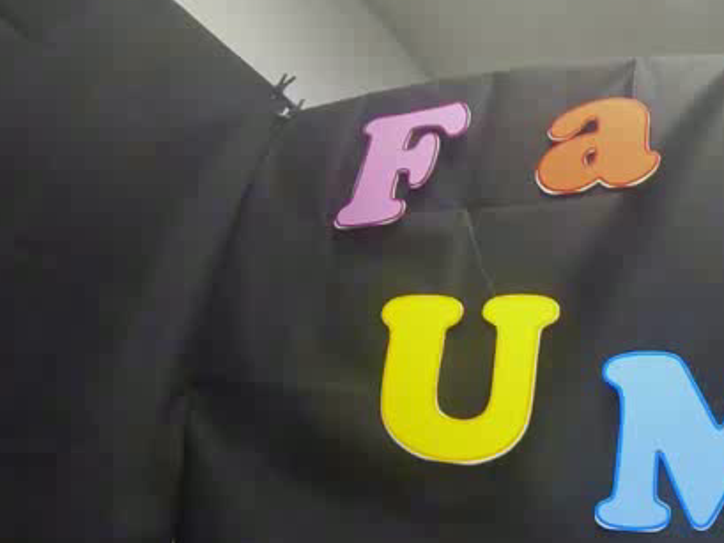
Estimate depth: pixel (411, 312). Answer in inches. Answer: ~38.6 inches.
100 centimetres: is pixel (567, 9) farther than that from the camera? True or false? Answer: True.
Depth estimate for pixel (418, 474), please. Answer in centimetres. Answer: ~85.3 centimetres.
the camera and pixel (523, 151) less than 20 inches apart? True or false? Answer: False.
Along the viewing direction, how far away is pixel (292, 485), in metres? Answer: ~0.974 metres.
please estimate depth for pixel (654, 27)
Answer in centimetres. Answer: ~205.3 centimetres.
